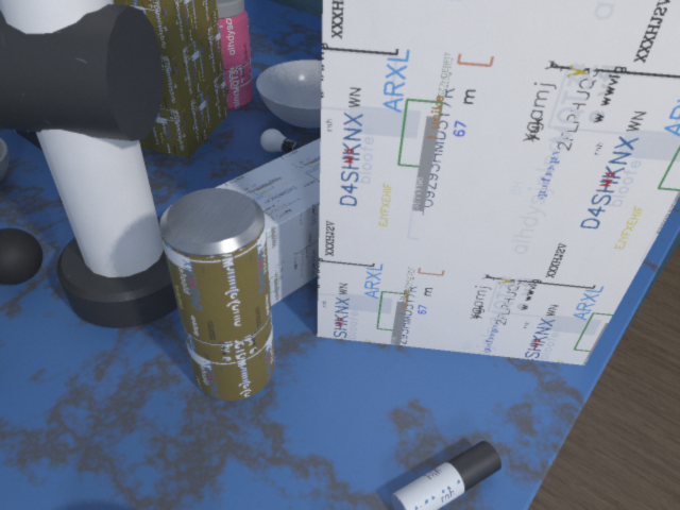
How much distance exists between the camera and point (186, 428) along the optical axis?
34.0 centimetres

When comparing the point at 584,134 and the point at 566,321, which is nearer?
the point at 584,134

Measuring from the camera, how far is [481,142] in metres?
0.279

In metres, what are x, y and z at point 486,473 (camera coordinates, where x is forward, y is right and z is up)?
(0.312, 0.082, -0.123)

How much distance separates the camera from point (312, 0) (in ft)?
2.867

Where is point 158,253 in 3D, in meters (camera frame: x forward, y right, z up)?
(0.398, -0.130, 0.001)

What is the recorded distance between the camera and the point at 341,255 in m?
0.340

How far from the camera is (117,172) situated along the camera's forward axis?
1.097 feet

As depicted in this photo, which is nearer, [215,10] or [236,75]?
[215,10]

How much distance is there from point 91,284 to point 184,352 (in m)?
0.078

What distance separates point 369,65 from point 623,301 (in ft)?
0.986

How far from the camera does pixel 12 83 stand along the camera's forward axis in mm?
282

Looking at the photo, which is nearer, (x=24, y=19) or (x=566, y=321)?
(x=24, y=19)

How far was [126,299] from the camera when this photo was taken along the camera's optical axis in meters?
0.374

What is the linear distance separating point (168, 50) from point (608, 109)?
0.373 meters

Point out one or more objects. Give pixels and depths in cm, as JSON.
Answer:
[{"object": "battery", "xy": [448, 479], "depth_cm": 30.4}, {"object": "bulb", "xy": [277, 141], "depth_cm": 55.6}, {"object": "can", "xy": [222, 289], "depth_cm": 28.3}]

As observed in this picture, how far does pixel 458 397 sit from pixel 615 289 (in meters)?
0.119

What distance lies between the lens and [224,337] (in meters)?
0.308
